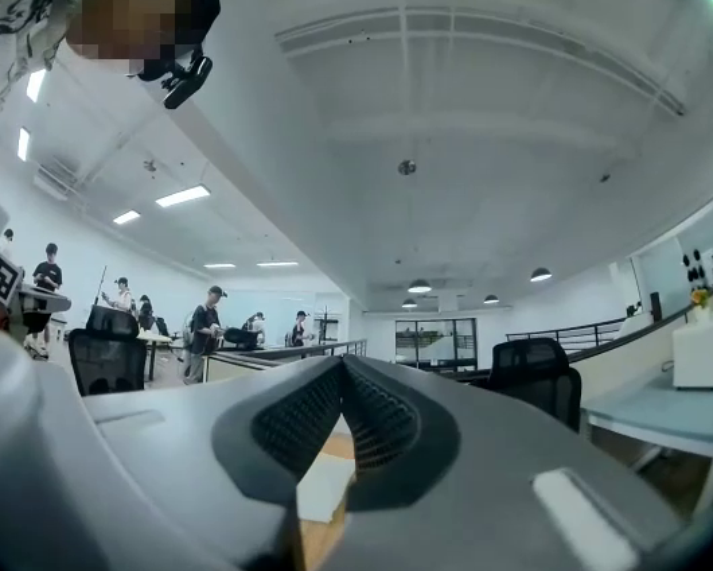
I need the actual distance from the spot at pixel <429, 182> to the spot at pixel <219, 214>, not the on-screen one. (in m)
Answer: 4.52 m
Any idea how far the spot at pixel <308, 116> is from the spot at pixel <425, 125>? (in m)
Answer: 1.46 m
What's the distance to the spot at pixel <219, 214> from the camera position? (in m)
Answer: 3.96 m
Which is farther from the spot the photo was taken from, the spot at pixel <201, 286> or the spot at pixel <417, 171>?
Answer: the spot at pixel <201, 286>
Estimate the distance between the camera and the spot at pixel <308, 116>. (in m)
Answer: 1.81 m
